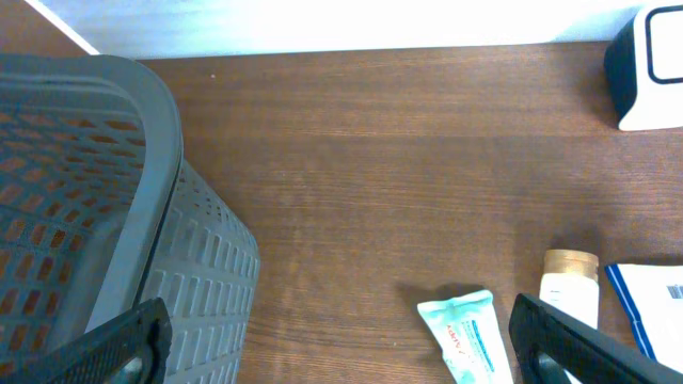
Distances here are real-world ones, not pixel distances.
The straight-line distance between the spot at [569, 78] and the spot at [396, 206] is 29.9 cm.
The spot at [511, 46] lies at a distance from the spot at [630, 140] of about 19.9 cm.
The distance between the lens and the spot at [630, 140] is 43.0 cm.
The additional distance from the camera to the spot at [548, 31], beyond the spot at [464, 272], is 7.3 cm.
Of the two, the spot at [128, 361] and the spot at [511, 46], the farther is the spot at [511, 46].
